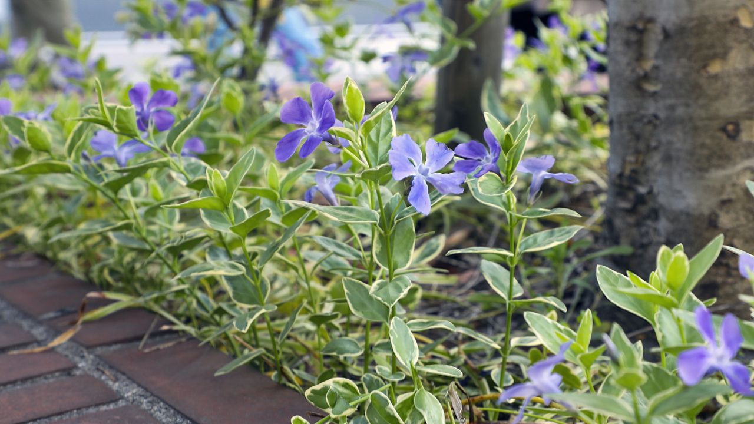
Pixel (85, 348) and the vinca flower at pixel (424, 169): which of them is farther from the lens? Farther: pixel (85, 348)
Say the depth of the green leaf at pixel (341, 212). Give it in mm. It's about 662 mm away.
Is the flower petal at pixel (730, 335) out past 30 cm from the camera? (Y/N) Y
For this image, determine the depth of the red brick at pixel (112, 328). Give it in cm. Around 87.9 cm.
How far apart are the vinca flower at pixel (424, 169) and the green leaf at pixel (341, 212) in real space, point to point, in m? It comes to 0.058 m.
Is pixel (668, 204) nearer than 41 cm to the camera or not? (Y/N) N
